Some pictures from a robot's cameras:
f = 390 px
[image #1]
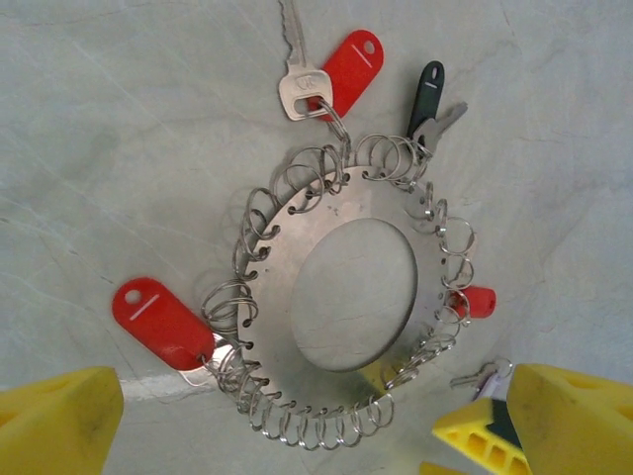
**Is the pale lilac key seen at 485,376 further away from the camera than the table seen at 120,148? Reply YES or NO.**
YES

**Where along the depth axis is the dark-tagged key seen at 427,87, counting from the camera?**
20.1 centimeters

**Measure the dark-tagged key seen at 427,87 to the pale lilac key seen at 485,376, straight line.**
21.9 centimeters

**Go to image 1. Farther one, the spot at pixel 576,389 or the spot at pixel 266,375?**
the spot at pixel 266,375

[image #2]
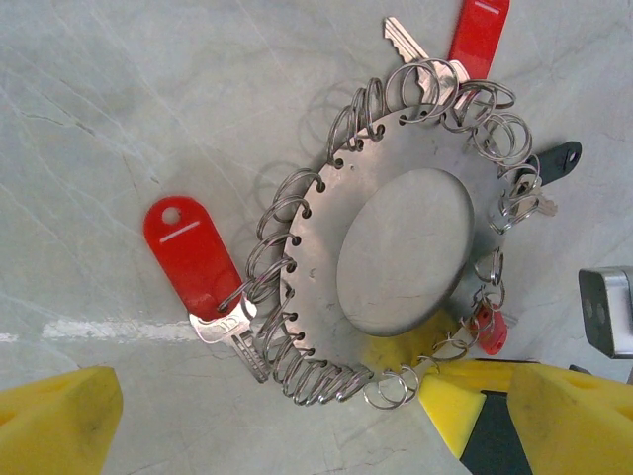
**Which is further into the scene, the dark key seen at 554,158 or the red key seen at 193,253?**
the dark key

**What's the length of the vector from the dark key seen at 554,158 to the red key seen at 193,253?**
20.4 centimeters

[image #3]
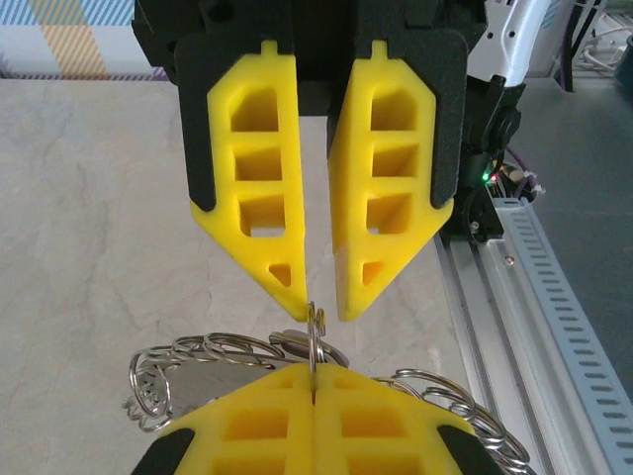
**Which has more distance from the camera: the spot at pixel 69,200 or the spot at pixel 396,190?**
the spot at pixel 69,200

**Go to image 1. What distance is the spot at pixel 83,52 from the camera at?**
13.0 centimeters

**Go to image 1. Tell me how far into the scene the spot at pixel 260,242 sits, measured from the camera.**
17.7 centimeters

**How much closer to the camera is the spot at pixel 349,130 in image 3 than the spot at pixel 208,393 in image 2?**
7.1 centimeters

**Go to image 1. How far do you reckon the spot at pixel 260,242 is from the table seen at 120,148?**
6.8 centimeters

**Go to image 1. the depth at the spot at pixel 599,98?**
30.9 centimeters

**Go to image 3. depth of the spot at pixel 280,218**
10.0 centimeters

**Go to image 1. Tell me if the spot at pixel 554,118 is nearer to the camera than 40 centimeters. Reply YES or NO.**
YES

